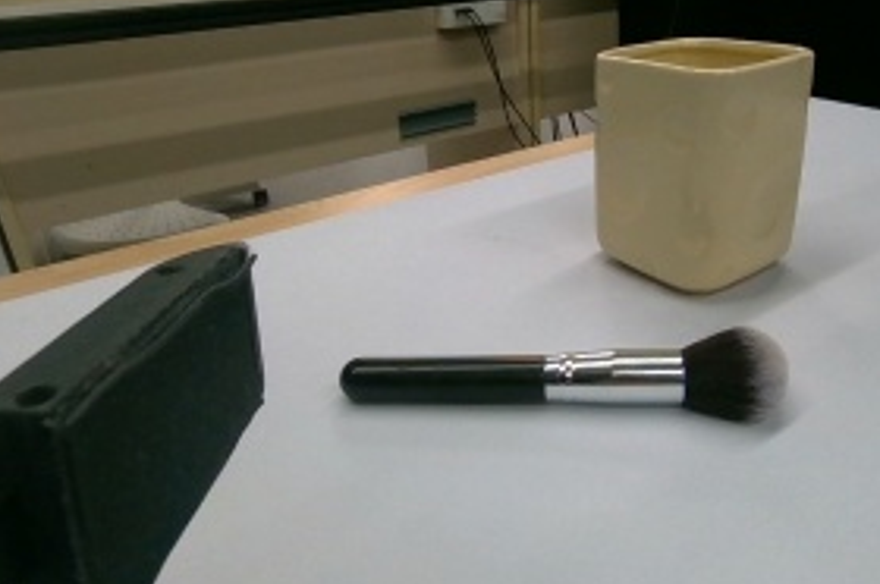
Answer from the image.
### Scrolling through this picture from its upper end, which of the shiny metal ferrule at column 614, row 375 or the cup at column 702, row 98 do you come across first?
the cup

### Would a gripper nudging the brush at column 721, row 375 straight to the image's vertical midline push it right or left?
left

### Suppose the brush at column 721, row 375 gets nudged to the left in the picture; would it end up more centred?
yes

